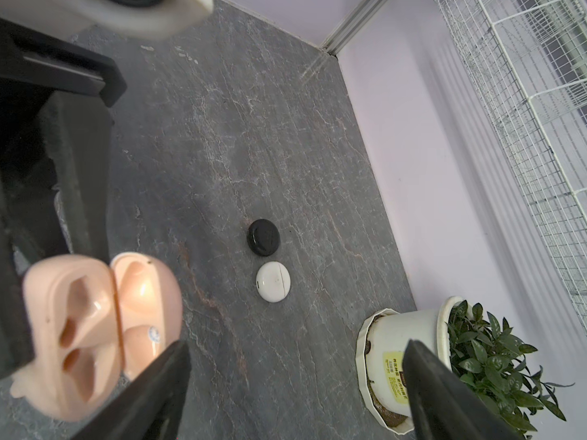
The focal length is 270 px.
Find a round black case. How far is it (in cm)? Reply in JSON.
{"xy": [263, 237], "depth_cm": 38.2}
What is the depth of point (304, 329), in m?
0.39
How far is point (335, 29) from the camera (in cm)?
71.8
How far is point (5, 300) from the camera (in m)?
0.07
